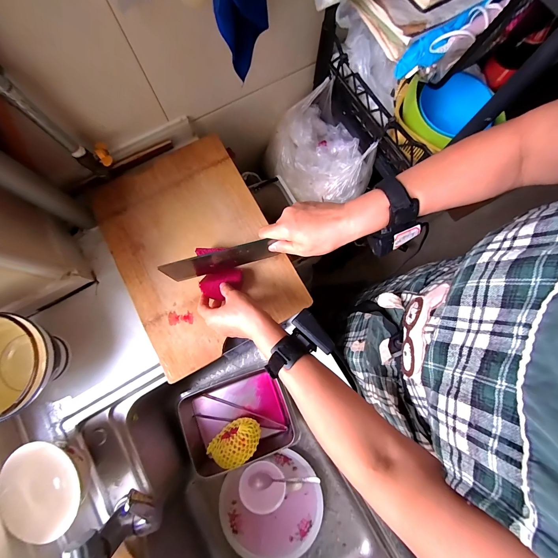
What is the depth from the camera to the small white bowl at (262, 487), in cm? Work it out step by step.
Opposite edges: (263, 460), (263, 515)
Actual span across the line of sight: about 13.0 cm
Span in pixels = 515 - 460 = 55 px
Focal length: about 260 px
Distance = focal length * actual span / span in pixels = 260 * 13.0 / 55 = 61.5 cm
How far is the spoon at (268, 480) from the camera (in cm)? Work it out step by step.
Opposite edges: (249, 481), (320, 481)
Actual span across the line of sight: about 16.6 cm
Span in pixels = 320 - 249 = 71 px
Distance = focal length * actual span / span in pixels = 260 * 16.6 / 71 = 60.8 cm
